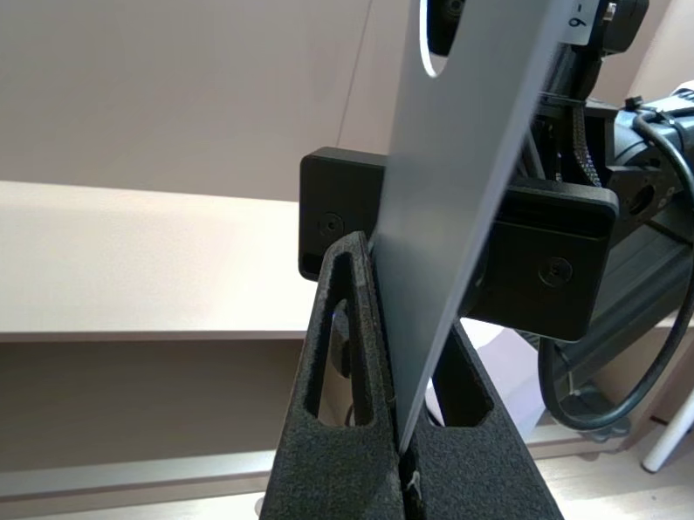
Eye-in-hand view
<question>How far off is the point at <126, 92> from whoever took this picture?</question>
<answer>The camera is 95.2 centimeters from the point at <126, 92>.</answer>
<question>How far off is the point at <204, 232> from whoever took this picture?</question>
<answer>The camera is 100.8 centimeters from the point at <204, 232>.</answer>
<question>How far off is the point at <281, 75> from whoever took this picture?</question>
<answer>The camera is 102.8 centimeters from the point at <281, 75>.</answer>
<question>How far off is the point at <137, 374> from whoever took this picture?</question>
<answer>The camera is 112.3 centimeters from the point at <137, 374>.</answer>
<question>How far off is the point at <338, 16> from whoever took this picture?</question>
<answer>The camera is 100.7 centimeters from the point at <338, 16>.</answer>
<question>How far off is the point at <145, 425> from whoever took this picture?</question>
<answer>The camera is 102.6 centimeters from the point at <145, 425>.</answer>
